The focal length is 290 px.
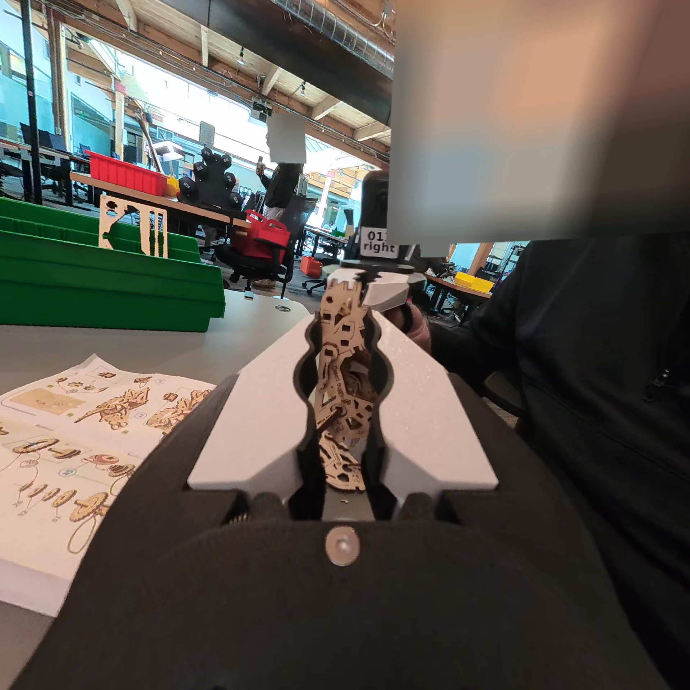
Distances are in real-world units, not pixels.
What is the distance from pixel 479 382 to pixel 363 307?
0.33 metres

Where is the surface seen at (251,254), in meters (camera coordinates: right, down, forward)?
(-0.666, -0.643, 2.068)

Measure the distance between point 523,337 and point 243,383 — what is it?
318mm

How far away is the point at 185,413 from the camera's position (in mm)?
251

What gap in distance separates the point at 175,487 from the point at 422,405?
0.06 meters

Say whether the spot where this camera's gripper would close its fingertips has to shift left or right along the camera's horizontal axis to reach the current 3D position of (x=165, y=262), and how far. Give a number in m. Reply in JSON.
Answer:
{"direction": "left", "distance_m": 0.217}

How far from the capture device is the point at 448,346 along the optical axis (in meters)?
0.37

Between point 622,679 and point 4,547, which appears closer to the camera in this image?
point 622,679

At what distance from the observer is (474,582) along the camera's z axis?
0.04 meters

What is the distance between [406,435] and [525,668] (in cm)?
4.1

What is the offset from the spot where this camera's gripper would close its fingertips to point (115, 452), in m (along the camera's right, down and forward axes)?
(-0.165, 0.093, 0.057)

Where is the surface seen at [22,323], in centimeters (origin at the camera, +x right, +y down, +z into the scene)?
(-35.3, -2.4, 31.7)

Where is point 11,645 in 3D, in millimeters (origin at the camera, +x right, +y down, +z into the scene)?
(-138, 124, 120)

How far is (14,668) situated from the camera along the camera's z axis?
4.53 inches

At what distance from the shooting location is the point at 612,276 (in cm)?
23.8

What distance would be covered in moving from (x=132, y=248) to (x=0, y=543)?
482 millimetres

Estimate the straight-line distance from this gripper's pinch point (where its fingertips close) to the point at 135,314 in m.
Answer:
0.34

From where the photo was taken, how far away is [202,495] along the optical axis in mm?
60

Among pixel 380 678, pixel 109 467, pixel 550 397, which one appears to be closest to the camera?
pixel 380 678

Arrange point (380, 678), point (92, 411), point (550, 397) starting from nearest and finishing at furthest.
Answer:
point (380, 678) → point (92, 411) → point (550, 397)

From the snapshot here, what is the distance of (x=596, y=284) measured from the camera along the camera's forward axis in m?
0.25

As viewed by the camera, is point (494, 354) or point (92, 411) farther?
point (494, 354)

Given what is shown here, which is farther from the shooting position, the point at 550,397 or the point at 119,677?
the point at 550,397

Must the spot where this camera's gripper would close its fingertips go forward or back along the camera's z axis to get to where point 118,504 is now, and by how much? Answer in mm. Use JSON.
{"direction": "back", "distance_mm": 93}

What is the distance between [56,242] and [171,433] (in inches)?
13.93

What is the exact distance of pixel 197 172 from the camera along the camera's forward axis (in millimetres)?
1505

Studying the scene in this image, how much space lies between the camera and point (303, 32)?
320.4 cm
